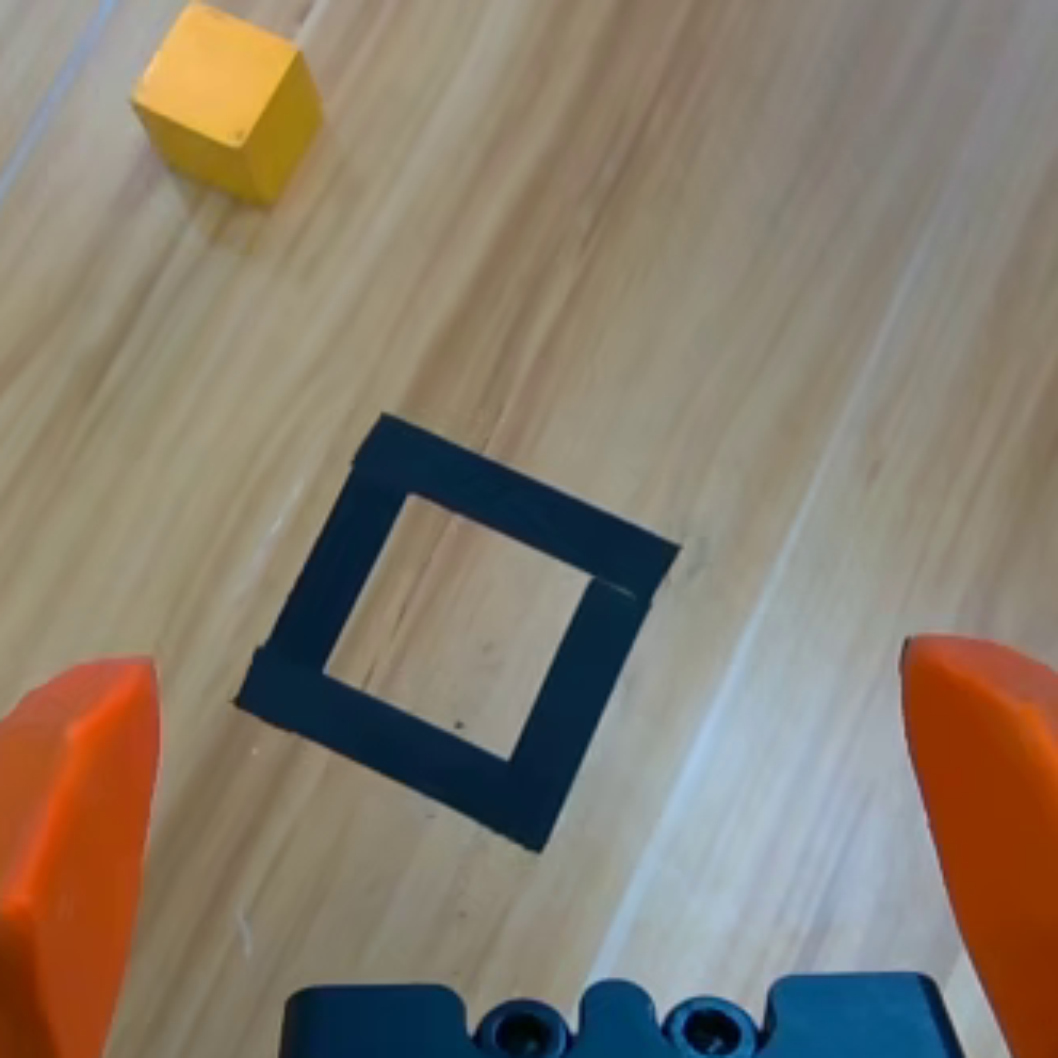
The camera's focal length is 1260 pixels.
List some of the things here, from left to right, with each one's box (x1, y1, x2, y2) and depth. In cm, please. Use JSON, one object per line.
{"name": "orange cube", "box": [131, 3, 320, 205], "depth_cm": 37.7}
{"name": "black tape square", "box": [237, 416, 678, 850], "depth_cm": 37.1}

